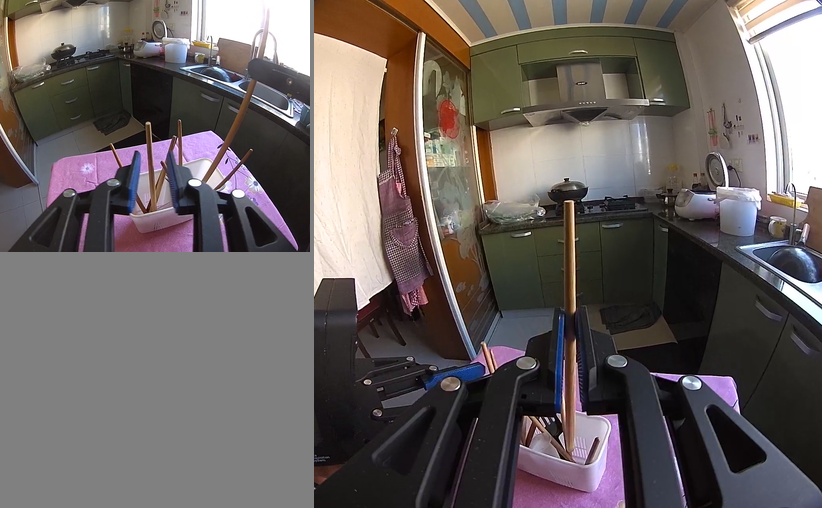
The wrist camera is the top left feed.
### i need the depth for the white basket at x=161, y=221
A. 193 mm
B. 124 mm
A. 193 mm

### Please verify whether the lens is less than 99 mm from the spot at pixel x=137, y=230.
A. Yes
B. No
B. No

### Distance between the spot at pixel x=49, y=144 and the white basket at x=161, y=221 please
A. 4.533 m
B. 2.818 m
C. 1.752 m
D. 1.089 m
C. 1.752 m

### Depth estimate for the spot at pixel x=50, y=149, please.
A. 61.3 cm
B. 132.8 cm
B. 132.8 cm

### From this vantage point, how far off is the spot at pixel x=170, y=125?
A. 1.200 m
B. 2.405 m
A. 1.200 m

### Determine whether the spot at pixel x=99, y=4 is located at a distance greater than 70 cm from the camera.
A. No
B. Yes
B. Yes

